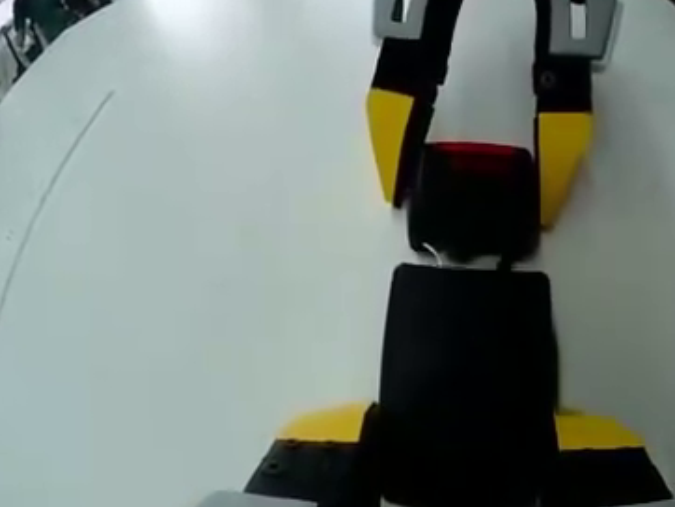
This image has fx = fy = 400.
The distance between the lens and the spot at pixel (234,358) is 6 inches.
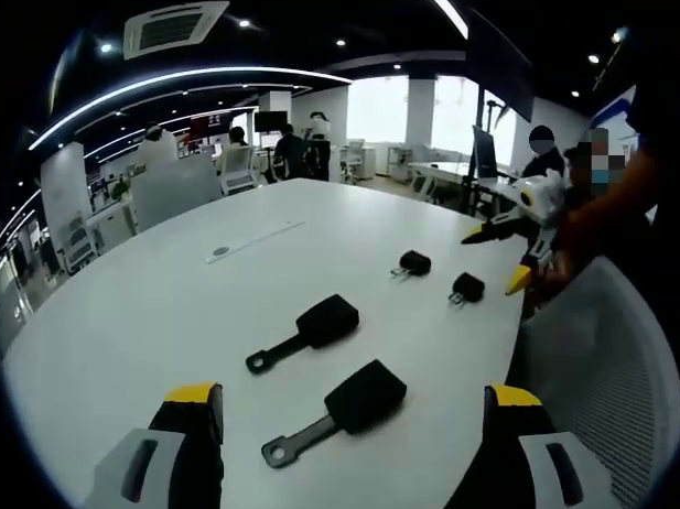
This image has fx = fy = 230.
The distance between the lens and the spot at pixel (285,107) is 210 inches.
